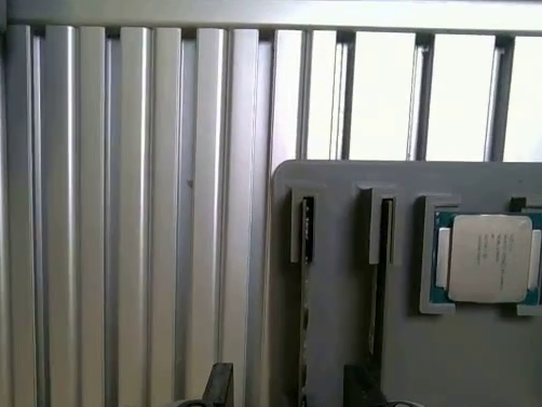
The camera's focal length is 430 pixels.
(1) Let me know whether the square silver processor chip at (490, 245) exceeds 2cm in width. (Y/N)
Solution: Y
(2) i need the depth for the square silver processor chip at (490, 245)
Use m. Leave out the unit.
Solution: 0.200
